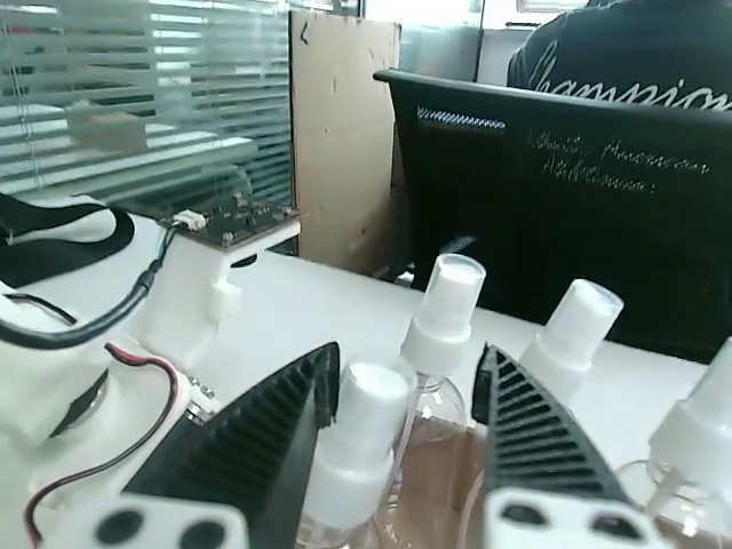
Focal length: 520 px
- What's the depth of point x=196, y=22 in this frame? Answer in millimeters.
- 1072 mm
- For this image, determine the depth of point x=554, y=164. Answer in millimeters.
- 498 mm
- the depth at point x=485, y=232? Answer in millimeters.
- 617 mm
- Quick one: depth of point x=158, y=78? Answer in millimeters.
- 1030 mm
- Depth reading at point x=597, y=71? Answer in millimeters.
- 777 mm
